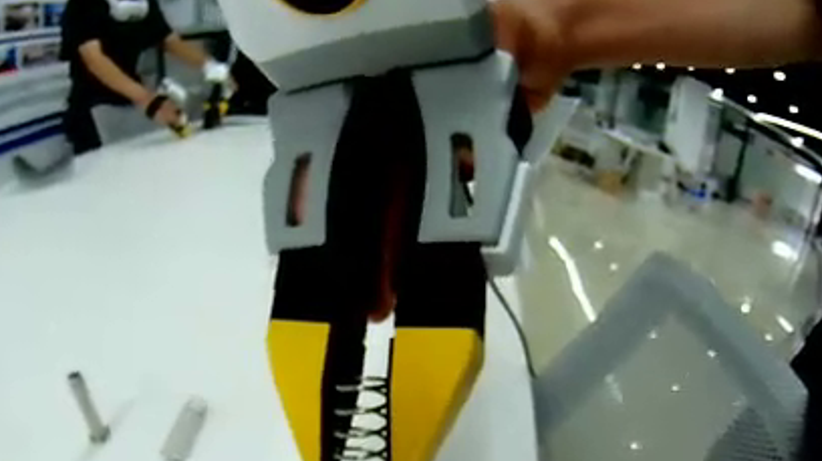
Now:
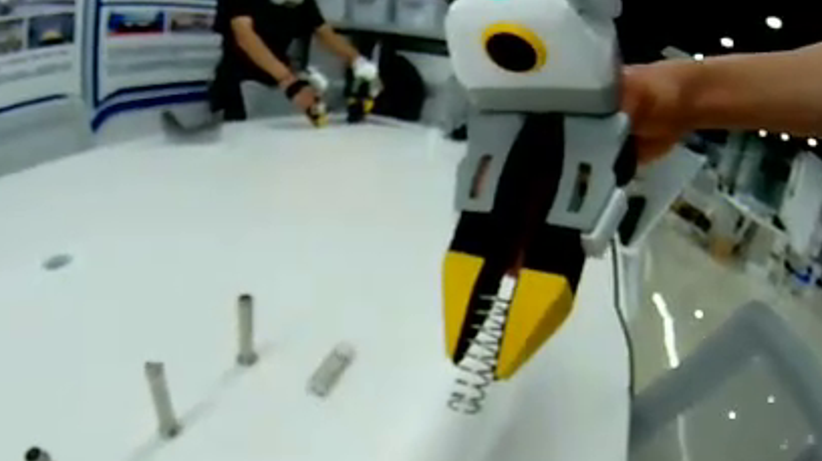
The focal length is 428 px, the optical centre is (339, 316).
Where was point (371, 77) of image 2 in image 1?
[223, 78]
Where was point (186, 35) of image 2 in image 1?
[39, 67]
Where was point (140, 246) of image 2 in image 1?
out of view
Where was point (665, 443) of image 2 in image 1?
[580, 423]
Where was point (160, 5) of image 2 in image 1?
[10, 41]
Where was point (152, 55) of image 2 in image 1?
[7, 95]
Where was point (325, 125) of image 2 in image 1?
[186, 137]
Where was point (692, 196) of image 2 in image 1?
[570, 136]
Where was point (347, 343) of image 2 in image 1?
[198, 396]
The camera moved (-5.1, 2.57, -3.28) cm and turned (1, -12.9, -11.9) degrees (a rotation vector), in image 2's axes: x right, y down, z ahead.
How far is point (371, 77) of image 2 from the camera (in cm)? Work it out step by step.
In image 1: (223, 78)
Lens distortion: too large to triangulate
Estimated depth ≈ 139.4 cm
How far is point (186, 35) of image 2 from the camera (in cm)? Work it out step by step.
In image 1: (39, 67)
Lens distortion: too large to triangulate
Estimated depth ≈ 199.5 cm
